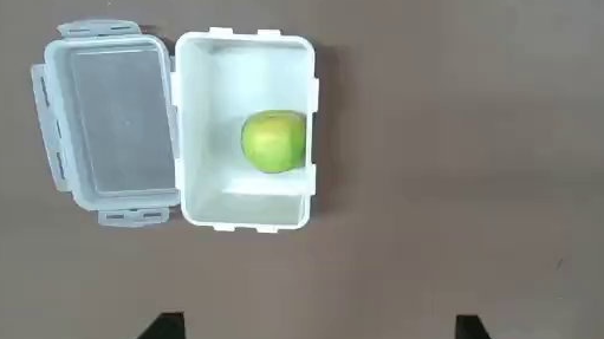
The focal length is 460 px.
Query: remaining gripper advance to the green apple at column 273, row 142? Answer in cm. Roughly is fine. Say it as you would aloud.
Result: thirty-six centimetres
Query: To center the green apple at column 273, row 142 on the gripper's axis, what sideways and vertical motion is required? Answer in cm. Roughly is fine. Say it as you would aloud.
Result: eight centimetres left; four centimetres up
